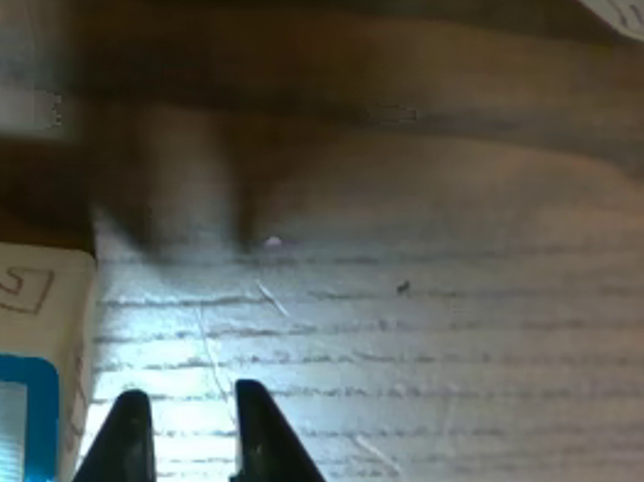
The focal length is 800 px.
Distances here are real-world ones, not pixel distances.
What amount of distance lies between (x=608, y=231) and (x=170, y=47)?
0.07 m

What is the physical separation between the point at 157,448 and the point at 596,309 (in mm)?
69

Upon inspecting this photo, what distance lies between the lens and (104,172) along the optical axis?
0.11 metres

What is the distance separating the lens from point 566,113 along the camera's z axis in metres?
0.11

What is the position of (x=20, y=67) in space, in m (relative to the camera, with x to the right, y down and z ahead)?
(-0.040, -0.023, 0.101)

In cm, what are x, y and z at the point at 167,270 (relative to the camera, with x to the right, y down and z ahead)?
(-2.3, 0.4, 11.4)

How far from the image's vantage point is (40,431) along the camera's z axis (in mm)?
87

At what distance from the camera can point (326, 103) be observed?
109 mm

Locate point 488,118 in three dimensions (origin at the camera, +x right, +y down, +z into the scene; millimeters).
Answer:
(22, -17, 112)

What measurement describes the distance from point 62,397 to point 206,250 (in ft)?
0.11

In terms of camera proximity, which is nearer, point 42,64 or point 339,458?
point 42,64

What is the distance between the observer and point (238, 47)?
10.4cm

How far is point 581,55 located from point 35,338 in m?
0.08

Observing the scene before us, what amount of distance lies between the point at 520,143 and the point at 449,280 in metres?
0.02

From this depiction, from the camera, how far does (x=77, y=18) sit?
99 millimetres

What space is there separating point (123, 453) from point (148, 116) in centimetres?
4.7

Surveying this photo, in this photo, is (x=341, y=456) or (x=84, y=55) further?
(x=341, y=456)

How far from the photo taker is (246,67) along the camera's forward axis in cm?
10.5

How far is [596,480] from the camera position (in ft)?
0.45

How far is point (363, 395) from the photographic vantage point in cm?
12.6
